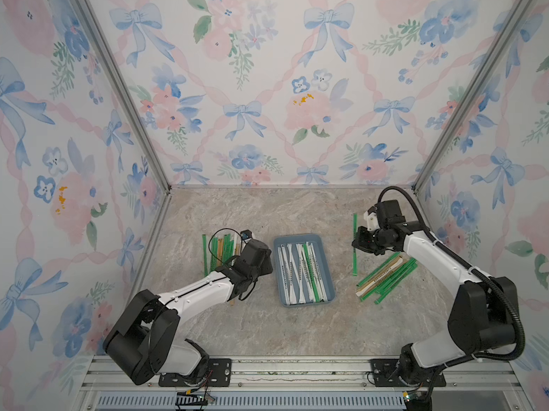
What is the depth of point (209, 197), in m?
1.197
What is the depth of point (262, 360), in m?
0.794
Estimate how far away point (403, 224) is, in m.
0.657
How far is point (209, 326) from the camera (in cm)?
84.5
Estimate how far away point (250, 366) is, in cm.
78.2
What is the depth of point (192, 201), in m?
1.183
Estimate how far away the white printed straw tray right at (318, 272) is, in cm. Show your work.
Actual size ≈ 21.7 cm
Endpoints: (311, 244), (324, 300)
Size in pixels = √((324 - 311)² + (300 - 244)²) = 57 px
Focal length ≈ 260 px
Distance from the camera = focal length × actual size / size in pixels = 260 × 21.7 / 57 = 99.0 cm
